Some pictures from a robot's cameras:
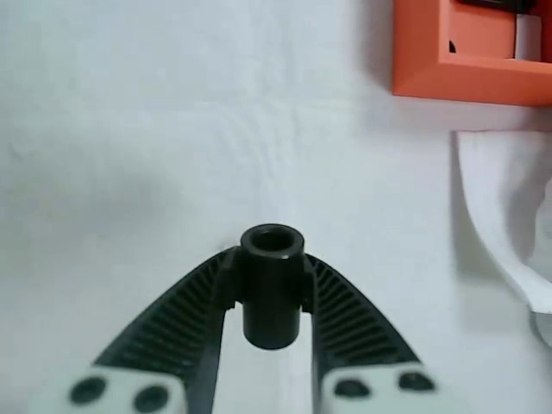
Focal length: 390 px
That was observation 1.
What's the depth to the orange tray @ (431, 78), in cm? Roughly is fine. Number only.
21
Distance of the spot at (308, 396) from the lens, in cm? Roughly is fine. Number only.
22
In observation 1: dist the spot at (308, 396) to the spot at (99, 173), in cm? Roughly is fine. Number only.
17
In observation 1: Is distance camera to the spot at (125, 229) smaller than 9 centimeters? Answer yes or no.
no
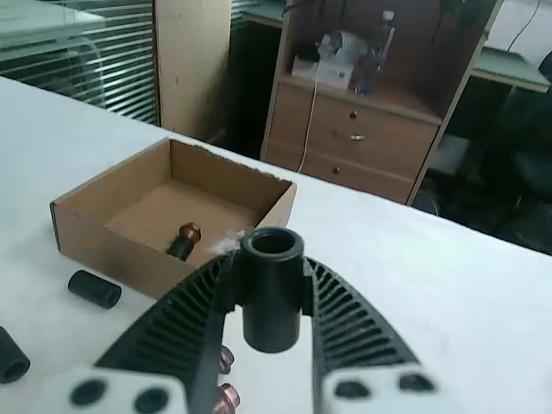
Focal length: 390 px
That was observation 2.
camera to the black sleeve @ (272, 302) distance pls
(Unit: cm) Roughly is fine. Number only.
13
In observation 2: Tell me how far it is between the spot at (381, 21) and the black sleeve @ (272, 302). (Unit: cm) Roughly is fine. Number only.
172
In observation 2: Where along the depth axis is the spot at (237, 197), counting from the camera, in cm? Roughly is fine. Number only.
42
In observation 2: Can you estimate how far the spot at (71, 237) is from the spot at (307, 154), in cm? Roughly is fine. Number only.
152
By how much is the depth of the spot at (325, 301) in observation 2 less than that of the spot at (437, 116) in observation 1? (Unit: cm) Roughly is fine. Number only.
13
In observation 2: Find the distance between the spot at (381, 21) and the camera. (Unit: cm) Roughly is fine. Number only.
160
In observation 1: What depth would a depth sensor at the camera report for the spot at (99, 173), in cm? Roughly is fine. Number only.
21
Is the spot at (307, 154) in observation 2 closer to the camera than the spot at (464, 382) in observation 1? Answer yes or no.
no
